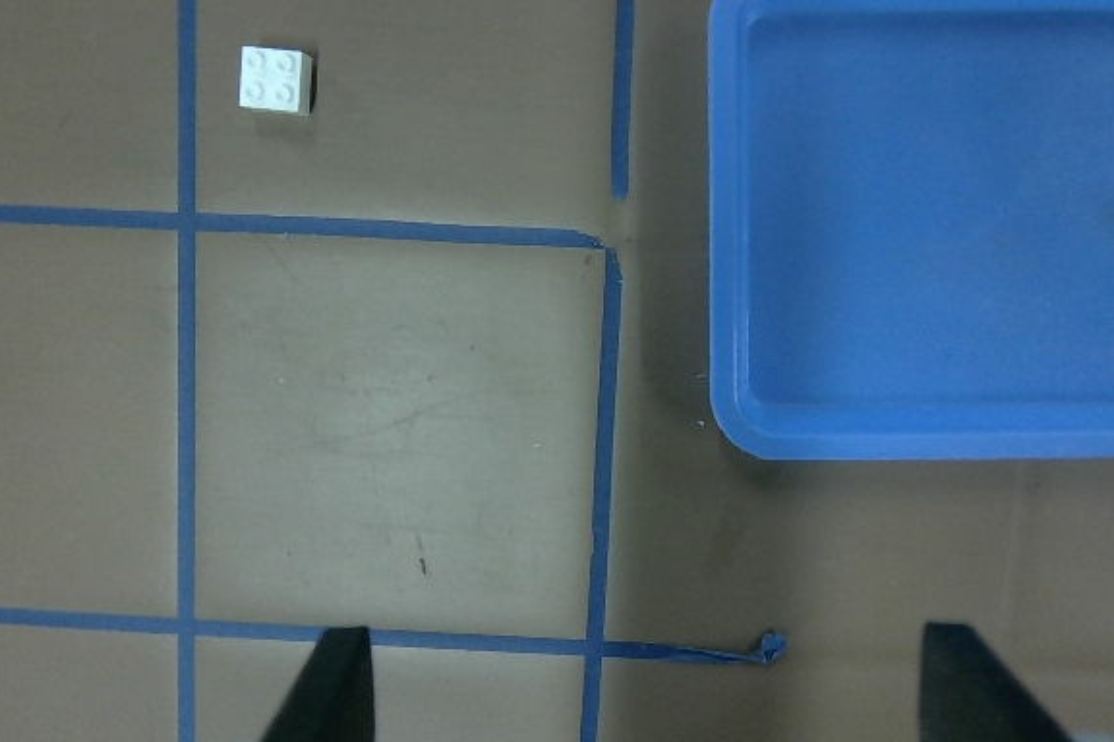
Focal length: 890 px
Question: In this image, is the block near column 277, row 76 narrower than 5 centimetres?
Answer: yes

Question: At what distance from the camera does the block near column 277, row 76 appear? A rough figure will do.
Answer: about 46 centimetres

